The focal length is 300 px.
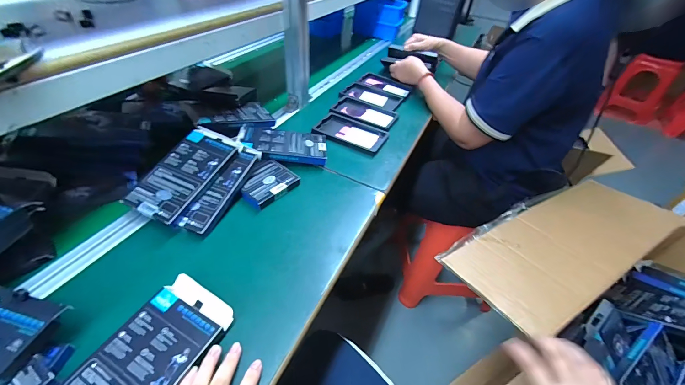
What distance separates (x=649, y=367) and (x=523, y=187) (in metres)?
0.41

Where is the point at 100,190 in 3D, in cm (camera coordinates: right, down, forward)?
(-39.4, -0.3, 48.7)

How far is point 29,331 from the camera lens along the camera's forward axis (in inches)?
11.62

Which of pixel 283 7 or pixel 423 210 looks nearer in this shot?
pixel 283 7

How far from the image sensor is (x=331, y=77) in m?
0.93

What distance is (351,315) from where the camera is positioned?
112.5 centimetres

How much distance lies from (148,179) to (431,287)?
92.4 cm

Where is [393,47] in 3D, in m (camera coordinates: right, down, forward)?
(0.164, -0.461, 0.954)

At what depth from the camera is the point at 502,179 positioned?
77.3cm

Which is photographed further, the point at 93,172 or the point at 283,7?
the point at 283,7

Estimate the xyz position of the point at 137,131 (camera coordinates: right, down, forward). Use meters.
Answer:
(-0.354, -0.106, 0.517)

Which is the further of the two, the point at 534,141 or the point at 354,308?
the point at 354,308

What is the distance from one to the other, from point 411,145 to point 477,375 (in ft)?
1.65

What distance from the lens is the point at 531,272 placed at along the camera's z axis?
48.8cm

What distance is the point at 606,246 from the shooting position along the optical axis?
51.4 cm

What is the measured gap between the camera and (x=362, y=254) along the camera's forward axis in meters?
1.41

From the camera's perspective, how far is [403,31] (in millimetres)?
1412

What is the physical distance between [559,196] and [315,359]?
2.622 ft

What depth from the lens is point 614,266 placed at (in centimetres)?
47.1

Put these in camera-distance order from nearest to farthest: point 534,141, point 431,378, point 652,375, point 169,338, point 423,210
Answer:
point 169,338 → point 652,375 → point 534,141 → point 423,210 → point 431,378

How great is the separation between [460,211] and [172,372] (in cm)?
74.2

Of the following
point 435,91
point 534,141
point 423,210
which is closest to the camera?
point 534,141

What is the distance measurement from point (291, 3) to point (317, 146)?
29.3 cm
